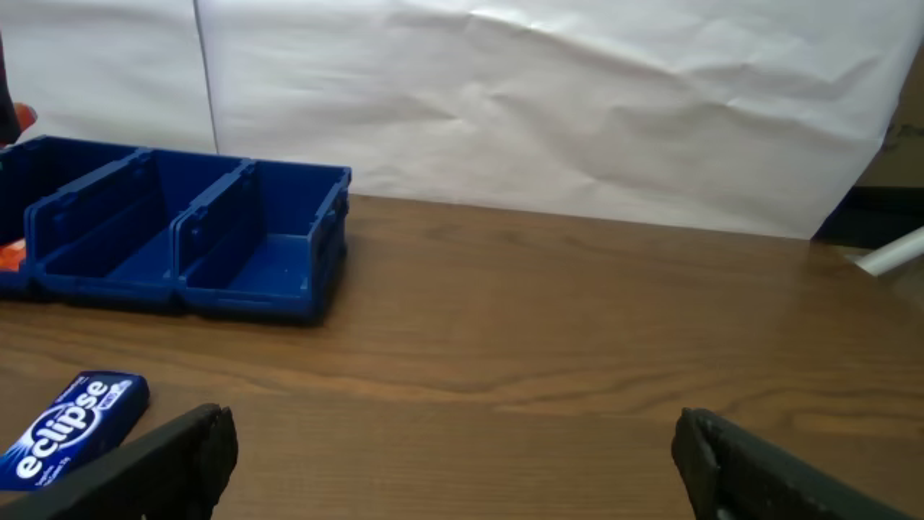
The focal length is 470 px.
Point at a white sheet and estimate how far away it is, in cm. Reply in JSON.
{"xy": [549, 100], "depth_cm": 49.9}
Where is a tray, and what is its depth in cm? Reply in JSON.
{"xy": [189, 230], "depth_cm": 32.4}
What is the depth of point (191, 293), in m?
0.332
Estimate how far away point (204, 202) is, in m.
0.334
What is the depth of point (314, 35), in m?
0.492
